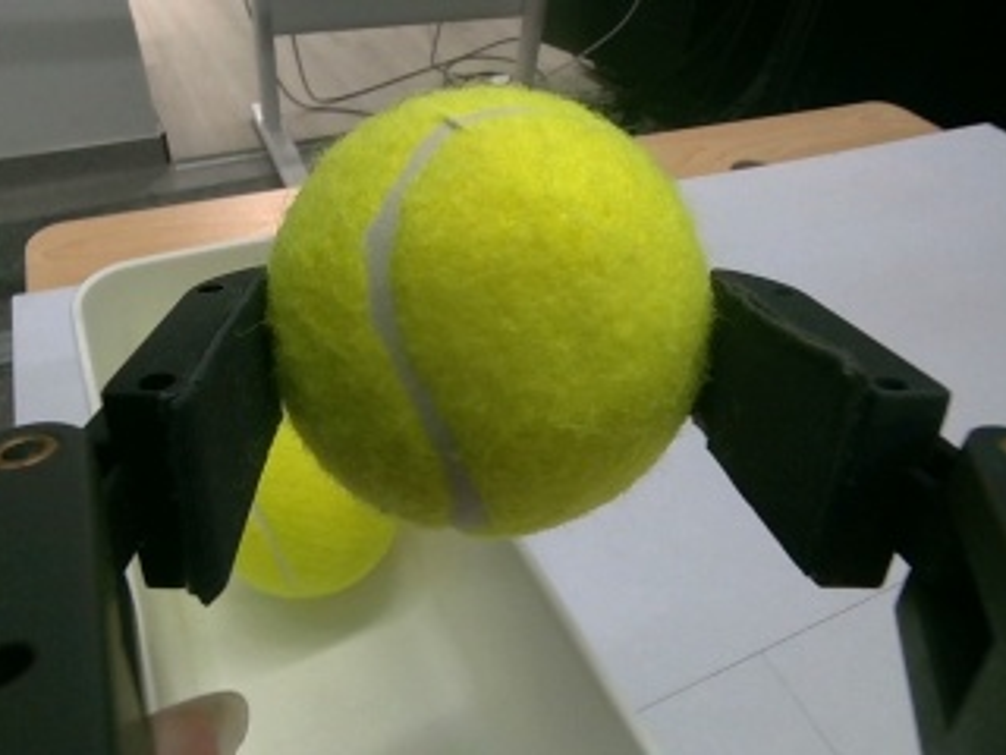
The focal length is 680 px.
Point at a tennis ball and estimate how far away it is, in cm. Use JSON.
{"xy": [491, 290], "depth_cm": 7.0}
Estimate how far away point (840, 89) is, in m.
1.434
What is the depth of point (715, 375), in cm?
9.0
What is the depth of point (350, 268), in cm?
7.3
